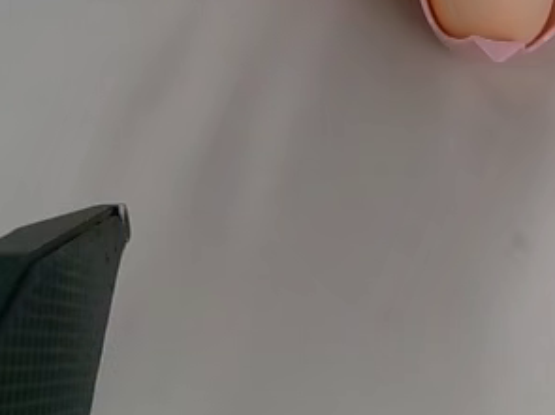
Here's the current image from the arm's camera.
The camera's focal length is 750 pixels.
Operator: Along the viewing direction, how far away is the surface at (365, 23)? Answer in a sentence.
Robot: The camera is 25.3 centimeters from the surface at (365, 23).
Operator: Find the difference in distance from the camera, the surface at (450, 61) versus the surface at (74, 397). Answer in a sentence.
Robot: Depth difference is 16.0 centimeters.
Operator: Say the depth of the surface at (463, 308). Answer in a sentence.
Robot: The surface at (463, 308) sits about 20.2 centimeters away.
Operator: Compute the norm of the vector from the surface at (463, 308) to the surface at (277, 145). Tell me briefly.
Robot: ~7.4 centimeters
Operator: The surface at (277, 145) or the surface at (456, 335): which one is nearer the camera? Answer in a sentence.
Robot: The surface at (456, 335) is the nearer one.
